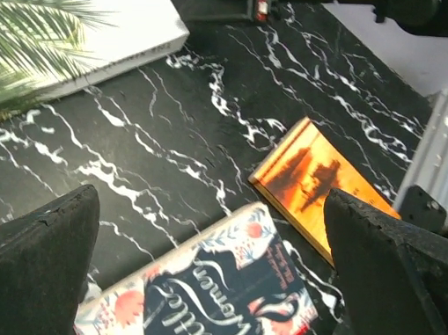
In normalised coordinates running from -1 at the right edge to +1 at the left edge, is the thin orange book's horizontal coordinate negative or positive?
negative

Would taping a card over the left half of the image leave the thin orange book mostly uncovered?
yes

